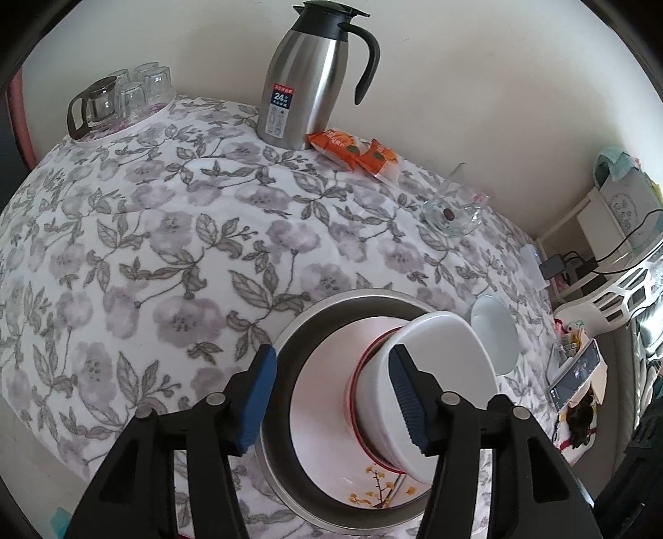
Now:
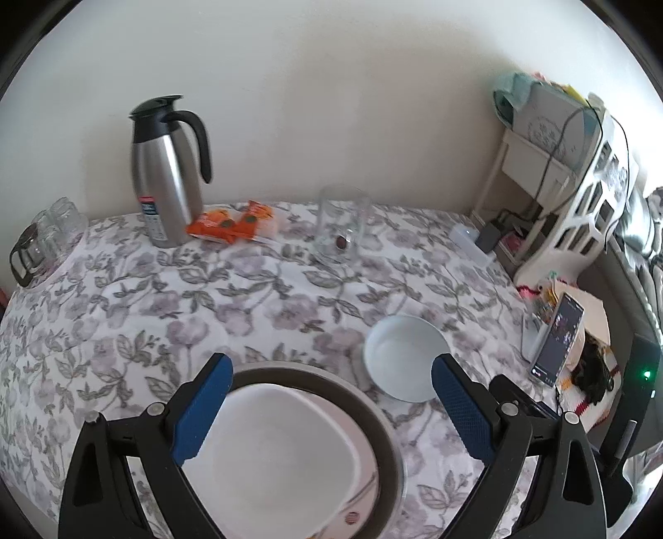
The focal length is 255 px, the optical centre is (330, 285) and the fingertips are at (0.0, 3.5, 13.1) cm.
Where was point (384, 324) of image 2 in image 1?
[484, 300]
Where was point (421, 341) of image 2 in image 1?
[502, 326]
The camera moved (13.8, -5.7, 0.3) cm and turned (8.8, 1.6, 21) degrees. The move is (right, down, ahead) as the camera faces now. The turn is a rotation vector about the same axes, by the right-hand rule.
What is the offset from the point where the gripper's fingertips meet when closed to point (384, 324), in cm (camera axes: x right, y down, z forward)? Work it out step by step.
In image 1: (484, 300)
Lens distortion: too large to triangulate
Estimated depth: about 30.9 cm
Right of the camera: about 6.7 cm
Down from the camera: about 4.9 cm
Offset = (right, down, depth) - fingertips = (6.7, 4.9, 30.9) - (0.0, 3.5, 13.1) = (6.7, 1.4, 17.8) cm
Between the fingers? no
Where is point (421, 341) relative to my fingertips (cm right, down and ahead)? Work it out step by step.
In image 1: (502, 326)
Lens distortion: too large to triangulate
Estimated depth: about 31.2 cm
Right of the camera: about 11.9 cm
Down from the camera: about 7.3 cm
Offset = (right, down, depth) - fingertips = (11.9, 7.3, 31.2) - (0.0, 3.5, 13.1) = (11.9, 3.8, 18.1) cm
Between the fingers? no
